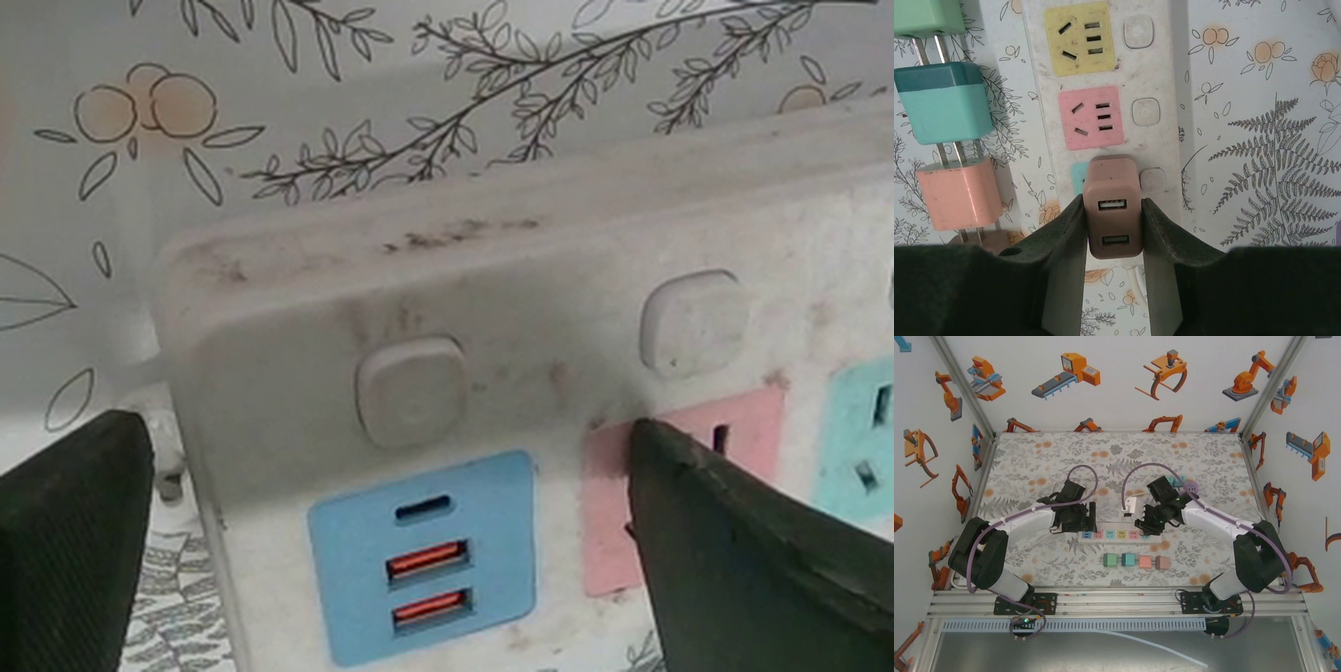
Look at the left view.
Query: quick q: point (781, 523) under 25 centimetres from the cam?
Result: yes
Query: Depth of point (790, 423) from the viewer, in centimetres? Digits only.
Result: 16.1
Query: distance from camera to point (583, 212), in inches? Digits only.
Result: 5.4
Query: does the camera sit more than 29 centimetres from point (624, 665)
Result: no
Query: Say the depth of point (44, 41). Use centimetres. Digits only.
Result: 12.6
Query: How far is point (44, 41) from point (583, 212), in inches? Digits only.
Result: 3.0
